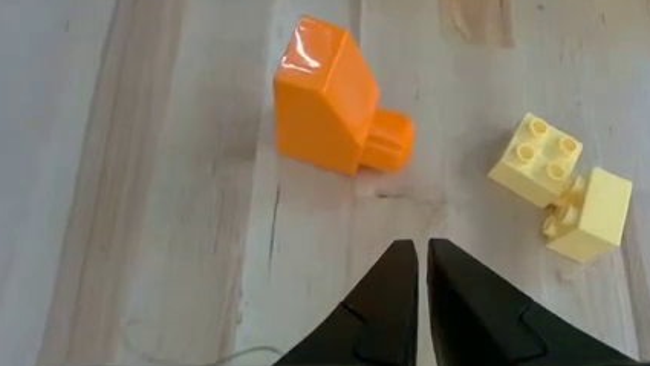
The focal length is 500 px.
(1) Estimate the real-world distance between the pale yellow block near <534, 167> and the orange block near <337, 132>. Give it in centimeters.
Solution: ~9.3 cm
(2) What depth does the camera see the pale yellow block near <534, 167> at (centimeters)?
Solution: ~22.8 cm
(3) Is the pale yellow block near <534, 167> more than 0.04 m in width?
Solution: no
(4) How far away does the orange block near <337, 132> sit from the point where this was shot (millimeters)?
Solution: ~200 mm
